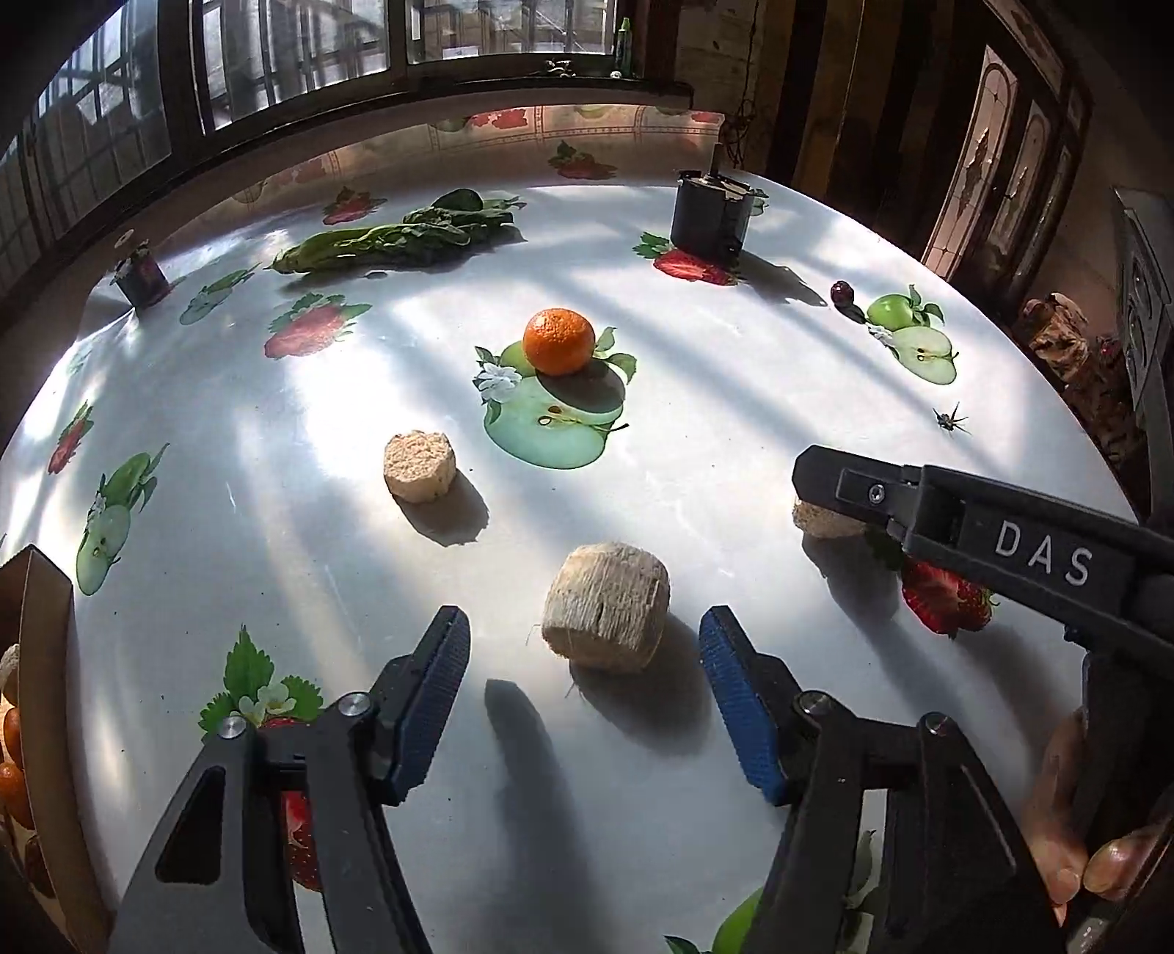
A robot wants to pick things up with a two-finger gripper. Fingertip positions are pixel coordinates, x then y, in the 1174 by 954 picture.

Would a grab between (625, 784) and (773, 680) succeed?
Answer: No

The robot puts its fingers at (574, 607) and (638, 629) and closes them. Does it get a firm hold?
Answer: No

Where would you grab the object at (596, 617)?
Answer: [[519, 593], [693, 640]]

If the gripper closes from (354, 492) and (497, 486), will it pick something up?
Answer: Yes

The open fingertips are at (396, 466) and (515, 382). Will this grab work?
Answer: No

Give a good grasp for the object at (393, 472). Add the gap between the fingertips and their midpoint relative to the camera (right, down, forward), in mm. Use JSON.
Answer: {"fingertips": [[364, 503], [483, 454]], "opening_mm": 50, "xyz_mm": [-61, -6, 162]}

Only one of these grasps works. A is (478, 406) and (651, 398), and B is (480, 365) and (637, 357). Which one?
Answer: B

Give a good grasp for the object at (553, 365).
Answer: [[495, 354], [621, 359]]

